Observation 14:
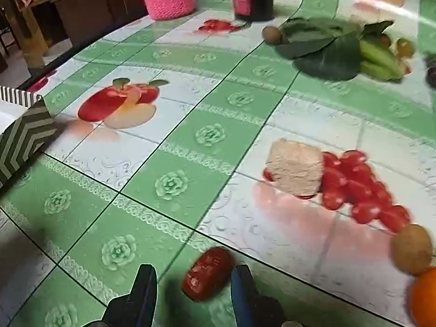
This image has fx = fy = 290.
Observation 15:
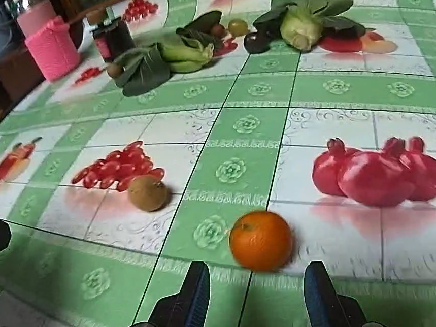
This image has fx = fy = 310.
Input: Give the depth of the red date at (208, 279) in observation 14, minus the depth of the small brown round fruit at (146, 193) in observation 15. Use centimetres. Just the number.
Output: -7.0
